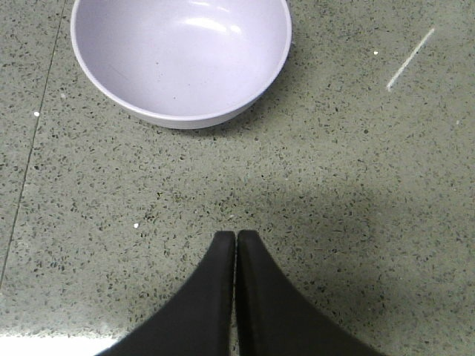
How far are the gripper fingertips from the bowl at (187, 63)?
7.5 in.
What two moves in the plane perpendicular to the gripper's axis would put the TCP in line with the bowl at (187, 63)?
Left: 1.4 in / up: 1.7 in.
